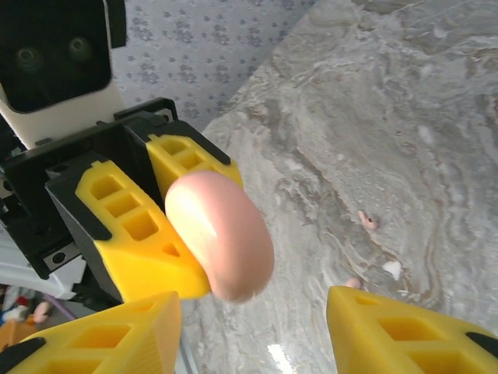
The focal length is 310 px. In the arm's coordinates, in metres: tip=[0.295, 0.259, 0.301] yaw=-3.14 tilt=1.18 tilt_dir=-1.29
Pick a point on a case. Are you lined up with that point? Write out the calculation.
Case: at (222, 234)
Where the gripper would land if it went straight down: (253, 302)
Gap right in the picture ~ 0.006 m (as if seen from straight overhead; perspective puts the point's pixel left of the landing spot)
Gap up in the picture ~ 0.011 m
Picture right, in the arm's axes = (cos(yaw), sin(yaw)) = (cos(-3.14), sin(-3.14)) = (-1.000, -0.002)
Picture up, in the arm's axes = (-sin(yaw), cos(yaw)) = (0.002, -1.000)
Move = gap right * picture right + gap up * picture up = 0.006 * (-1.000, -0.002) + 0.011 * (0.002, -1.000) = (-0.006, -0.011) m
Target = tip + move = (0.295, 0.259) + (-0.006, -0.011) = (0.289, 0.248) m
Length of the move = sqrt((-0.006)**2 + (-0.011)**2) = 0.013 m
Lined up (within 0.02 m)? 0.013 < 0.02, so yes
